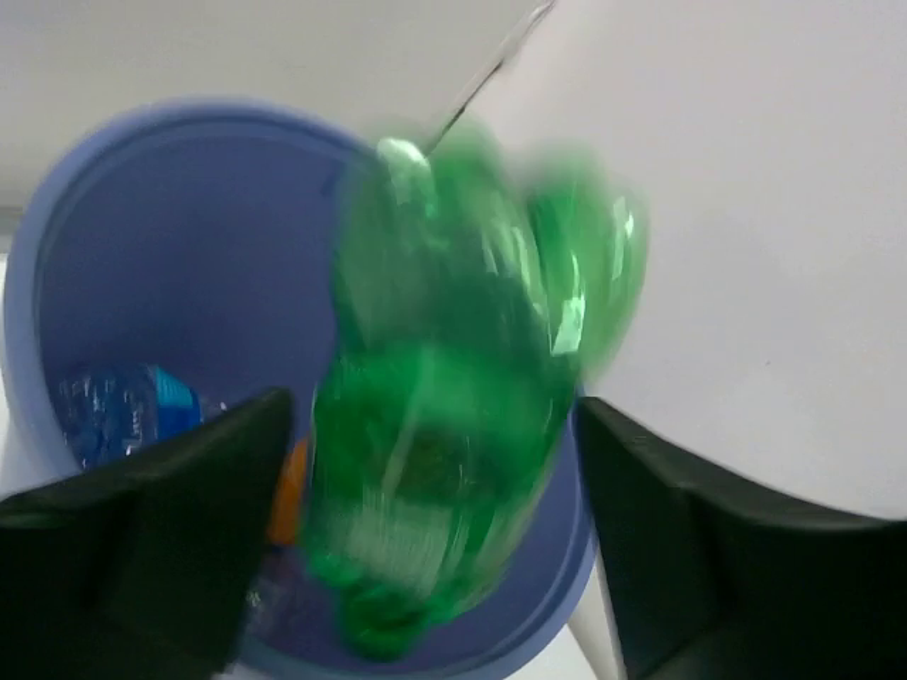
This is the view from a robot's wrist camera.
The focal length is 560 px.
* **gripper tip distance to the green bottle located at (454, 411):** 0.023 m.
